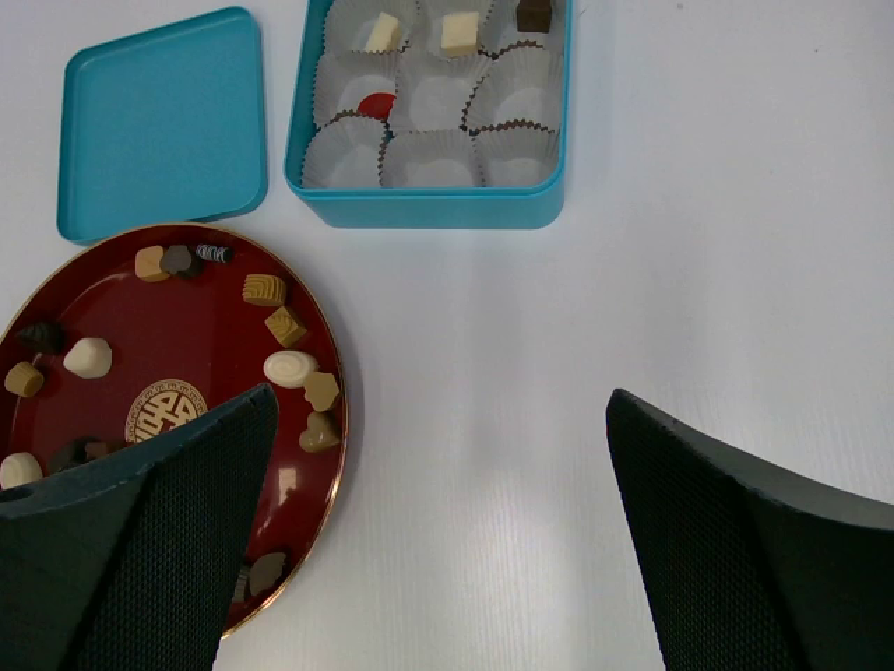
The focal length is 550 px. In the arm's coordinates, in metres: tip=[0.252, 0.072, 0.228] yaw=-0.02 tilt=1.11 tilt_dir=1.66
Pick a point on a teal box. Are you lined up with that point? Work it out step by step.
Teal box: pixel (444, 206)
Spot straight below the gripper: (516, 436)
Error right in the image ≈ -0.039 m
Error up in the image ≈ 0.144 m
Image right, in the arm's axes = (cos(yaw), sin(yaw)) = (cos(-0.02), sin(-0.02)) = (1.000, -0.020)
Image up, in the arm's axes = (-sin(yaw), cos(yaw)) = (0.020, 1.000)
Move = error right · image right + error up · image up = -0.039 · (1.000, -0.020) + 0.144 · (0.020, 1.000) = (-0.036, 0.145) m
Target = tip + move = (0.252, 0.072) + (-0.036, 0.145) = (0.216, 0.217) m
Length of the move = √((-0.036)² + 0.145²) = 0.149 m
Lined up (within 0.02 m)? 0.149 ≥ 0.02, so no
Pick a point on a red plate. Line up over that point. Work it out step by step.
Red plate: pixel (190, 332)
Spot straight below the gripper: (516, 436)
Error right in the image ≈ -0.245 m
Error up in the image ≈ 0.078 m
Image right, in the arm's axes = (cos(yaw), sin(yaw)) = (cos(-0.02), sin(-0.02)) = (1.000, -0.020)
Image up, in the arm's axes = (-sin(yaw), cos(yaw)) = (0.020, 1.000)
Move = error right · image right + error up · image up = -0.245 · (1.000, -0.020) + 0.078 · (0.020, 1.000) = (-0.243, 0.083) m
Target = tip + move = (0.252, 0.072) + (-0.243, 0.083) = (0.009, 0.155) m
Length of the move = √((-0.243)² + 0.083²) = 0.257 m
Lined up already (within 0.02 m)? 0.257 ≥ 0.02, so no
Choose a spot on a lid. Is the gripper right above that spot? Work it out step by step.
Lid: pixel (162, 143)
Spot straight below the gripper: (516, 436)
Error right in the image ≈ -0.290 m
Error up in the image ≈ 0.242 m
Image right, in the arm's axes = (cos(yaw), sin(yaw)) = (cos(-0.02), sin(-0.02)) = (1.000, -0.020)
Image up, in the arm's axes = (-sin(yaw), cos(yaw)) = (0.020, 1.000)
Move = error right · image right + error up · image up = -0.290 · (1.000, -0.020) + 0.242 · (0.020, 1.000) = (-0.285, 0.248) m
Target = tip + move = (0.252, 0.072) + (-0.285, 0.248) = (-0.033, 0.320) m
Length of the move = √((-0.285)² + 0.248²) = 0.378 m
Lined up (within 0.02 m)? 0.378 ≥ 0.02, so no
